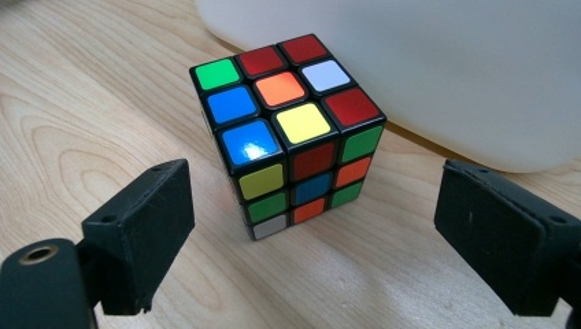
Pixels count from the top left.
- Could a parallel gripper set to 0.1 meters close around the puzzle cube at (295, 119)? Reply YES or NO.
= YES
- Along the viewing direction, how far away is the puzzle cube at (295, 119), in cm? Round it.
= 10
